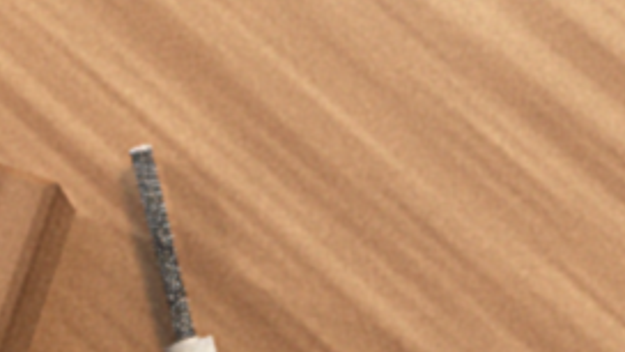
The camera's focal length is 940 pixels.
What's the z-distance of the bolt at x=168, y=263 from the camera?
0.107 m.

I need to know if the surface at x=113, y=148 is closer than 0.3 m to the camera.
Yes.

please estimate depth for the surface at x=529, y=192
0.120 m.

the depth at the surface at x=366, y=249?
0.115 m.

